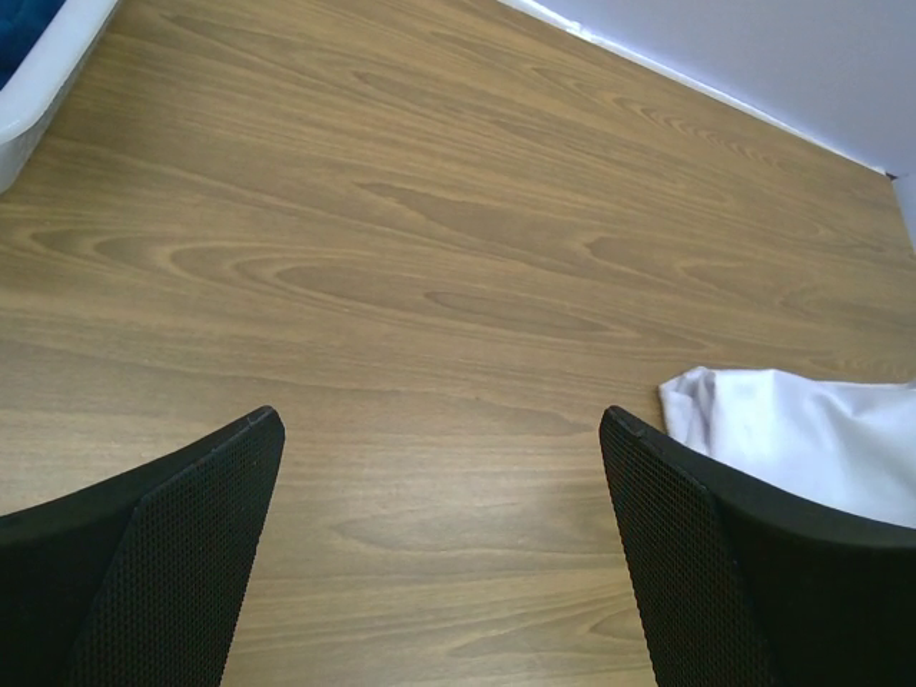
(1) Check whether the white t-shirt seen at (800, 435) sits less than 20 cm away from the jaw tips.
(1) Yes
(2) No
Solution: 2
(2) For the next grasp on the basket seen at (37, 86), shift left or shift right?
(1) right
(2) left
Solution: 2
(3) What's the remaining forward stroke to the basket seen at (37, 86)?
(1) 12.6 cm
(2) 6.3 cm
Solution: 1
